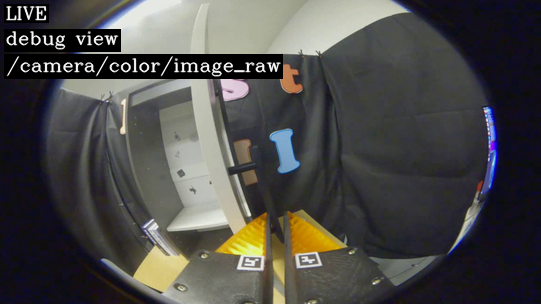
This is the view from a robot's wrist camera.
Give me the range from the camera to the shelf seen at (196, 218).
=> About 52.0 cm.
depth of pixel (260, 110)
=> About 91.3 cm.
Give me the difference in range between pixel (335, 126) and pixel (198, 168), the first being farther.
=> About 32.7 cm.
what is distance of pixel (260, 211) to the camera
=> About 92.7 cm.
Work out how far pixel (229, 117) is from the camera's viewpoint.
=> About 86.6 cm.
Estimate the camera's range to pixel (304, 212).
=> About 96.9 cm.
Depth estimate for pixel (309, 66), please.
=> About 97.9 cm.
